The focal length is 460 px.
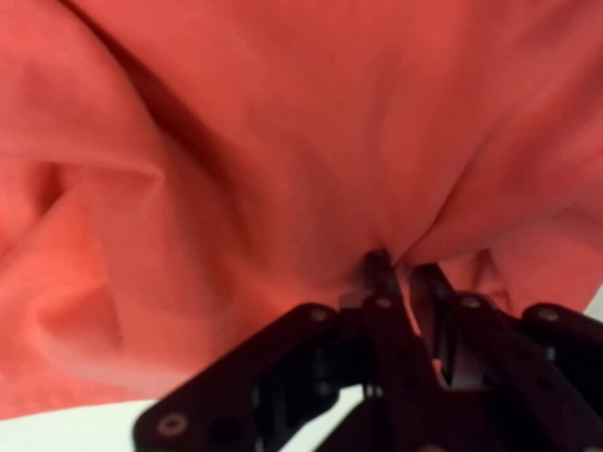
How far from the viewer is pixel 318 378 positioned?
121 millimetres

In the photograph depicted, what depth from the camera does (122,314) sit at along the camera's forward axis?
142 mm

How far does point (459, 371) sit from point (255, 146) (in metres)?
0.09

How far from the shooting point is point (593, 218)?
0.15 metres

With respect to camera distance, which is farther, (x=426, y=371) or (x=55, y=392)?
(x=55, y=392)

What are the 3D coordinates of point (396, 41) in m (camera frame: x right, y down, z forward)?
(0.028, -0.055, 0.137)

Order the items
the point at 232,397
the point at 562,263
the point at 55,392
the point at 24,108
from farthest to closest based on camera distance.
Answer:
the point at 55,392, the point at 562,263, the point at 24,108, the point at 232,397

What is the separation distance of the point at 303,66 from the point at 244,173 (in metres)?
0.04

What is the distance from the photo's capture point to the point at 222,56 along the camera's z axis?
0.14 meters

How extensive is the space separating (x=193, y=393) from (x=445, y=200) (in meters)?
0.10

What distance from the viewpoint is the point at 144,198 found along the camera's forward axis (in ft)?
0.43

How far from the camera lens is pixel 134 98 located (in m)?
0.13

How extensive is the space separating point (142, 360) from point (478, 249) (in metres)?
0.12

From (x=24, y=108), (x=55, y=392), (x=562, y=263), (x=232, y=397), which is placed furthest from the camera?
(x=55, y=392)

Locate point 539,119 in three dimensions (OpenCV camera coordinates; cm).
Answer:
(7.4, -3.3, 14.1)

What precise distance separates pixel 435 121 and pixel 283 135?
0.05 metres

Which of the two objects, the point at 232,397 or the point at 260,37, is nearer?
the point at 232,397

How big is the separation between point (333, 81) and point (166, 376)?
11.0 centimetres

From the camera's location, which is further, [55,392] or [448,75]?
[55,392]

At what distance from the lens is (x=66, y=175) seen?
155 millimetres

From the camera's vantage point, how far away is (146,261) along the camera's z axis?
0.14m

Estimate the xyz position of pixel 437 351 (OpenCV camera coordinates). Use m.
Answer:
(0.041, 0.038, 0.138)

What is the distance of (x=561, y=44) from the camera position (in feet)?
0.43
